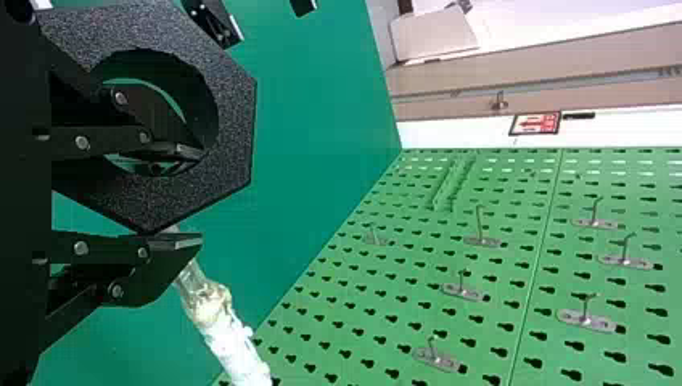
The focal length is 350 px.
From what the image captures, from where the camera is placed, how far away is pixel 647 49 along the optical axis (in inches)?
59.97

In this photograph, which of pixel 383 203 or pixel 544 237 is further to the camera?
pixel 383 203

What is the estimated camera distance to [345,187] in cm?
99.3

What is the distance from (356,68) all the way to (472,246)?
0.594m

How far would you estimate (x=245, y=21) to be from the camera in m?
0.703

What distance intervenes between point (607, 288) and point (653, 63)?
1373 mm

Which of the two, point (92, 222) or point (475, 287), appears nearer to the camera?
point (92, 222)

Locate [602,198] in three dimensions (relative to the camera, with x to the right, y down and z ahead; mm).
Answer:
(577, 5, 764)

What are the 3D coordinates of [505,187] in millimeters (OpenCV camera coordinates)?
(428, -23, 908)

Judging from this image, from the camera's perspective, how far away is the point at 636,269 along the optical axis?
607 mm

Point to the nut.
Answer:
(229,121)

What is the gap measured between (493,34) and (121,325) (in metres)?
2.769

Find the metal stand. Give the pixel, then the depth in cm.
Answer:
(433,356), 59.2 cm

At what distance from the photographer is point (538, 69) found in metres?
1.725

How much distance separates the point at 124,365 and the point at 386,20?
2.777 metres

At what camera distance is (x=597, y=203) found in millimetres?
743

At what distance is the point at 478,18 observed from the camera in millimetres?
2466

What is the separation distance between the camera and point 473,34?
2.411 metres

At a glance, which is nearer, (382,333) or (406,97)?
(382,333)
